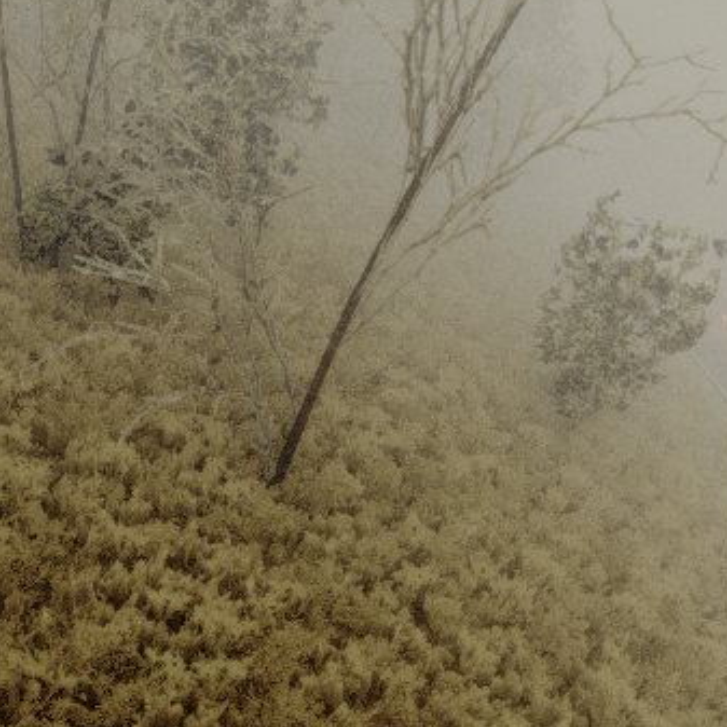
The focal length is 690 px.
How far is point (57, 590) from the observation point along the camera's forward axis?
637 cm

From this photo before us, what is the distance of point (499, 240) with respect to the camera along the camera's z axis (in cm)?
2936

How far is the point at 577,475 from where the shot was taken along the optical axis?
11.9 m

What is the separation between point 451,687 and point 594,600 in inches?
127

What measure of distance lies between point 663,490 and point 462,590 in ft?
24.5

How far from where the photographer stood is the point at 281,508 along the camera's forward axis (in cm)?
820

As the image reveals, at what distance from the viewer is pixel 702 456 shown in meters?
16.2

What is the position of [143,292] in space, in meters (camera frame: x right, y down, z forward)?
(-3.32, -1.00, 11.80)

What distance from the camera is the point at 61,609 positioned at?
6.49 metres

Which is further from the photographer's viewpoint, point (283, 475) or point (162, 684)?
point (283, 475)

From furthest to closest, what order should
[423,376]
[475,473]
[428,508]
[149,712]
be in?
[423,376] > [475,473] > [428,508] > [149,712]

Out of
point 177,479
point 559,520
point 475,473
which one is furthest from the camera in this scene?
point 475,473

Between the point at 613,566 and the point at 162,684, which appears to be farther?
the point at 613,566

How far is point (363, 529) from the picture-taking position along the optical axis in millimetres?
8957

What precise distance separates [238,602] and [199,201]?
519 cm

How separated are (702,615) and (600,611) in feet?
9.27

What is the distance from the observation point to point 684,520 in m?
12.1

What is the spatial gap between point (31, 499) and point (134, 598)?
4.50 ft

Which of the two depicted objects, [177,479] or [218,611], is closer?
[218,611]

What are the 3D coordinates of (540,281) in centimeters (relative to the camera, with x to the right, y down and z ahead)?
(663, -291, 2529)

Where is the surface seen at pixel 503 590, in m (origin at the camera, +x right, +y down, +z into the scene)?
(1.80, 2.92, 8.38)

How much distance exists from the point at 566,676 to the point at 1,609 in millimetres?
6069
